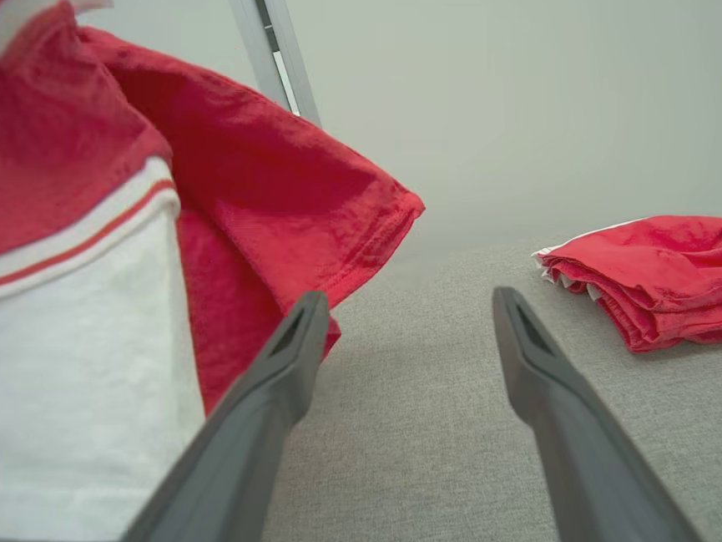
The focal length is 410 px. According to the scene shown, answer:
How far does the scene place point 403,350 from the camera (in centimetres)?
33.5

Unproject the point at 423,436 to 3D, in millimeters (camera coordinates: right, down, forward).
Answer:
(40, 104, 257)

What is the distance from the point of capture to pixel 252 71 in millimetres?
689

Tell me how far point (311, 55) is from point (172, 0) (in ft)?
0.760

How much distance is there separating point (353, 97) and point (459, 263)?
0.386 metres

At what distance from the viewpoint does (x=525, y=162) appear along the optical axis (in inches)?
27.52

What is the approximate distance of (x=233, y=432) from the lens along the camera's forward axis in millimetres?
72

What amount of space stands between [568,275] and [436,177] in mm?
457

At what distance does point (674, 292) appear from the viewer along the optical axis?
23.8 cm

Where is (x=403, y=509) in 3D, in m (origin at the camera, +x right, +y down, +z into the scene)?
(0.023, 0.130, 0.222)

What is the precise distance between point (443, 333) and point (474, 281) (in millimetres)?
92

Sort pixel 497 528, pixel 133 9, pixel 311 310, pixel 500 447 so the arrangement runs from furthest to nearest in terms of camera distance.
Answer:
pixel 133 9
pixel 500 447
pixel 497 528
pixel 311 310

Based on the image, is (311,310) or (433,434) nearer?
(311,310)

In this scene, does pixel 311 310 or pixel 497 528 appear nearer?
pixel 311 310

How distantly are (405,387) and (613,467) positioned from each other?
24.3 centimetres

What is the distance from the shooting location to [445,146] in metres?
0.704

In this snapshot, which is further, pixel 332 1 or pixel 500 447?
pixel 332 1

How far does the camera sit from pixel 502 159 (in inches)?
27.60

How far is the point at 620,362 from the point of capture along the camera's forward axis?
0.264 metres

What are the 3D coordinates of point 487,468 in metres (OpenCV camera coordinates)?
(0.072, 0.112, 0.228)

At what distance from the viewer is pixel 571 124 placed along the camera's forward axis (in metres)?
0.662

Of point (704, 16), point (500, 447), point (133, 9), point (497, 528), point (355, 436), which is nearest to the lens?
point (497, 528)

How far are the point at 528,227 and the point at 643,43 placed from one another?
1.113ft
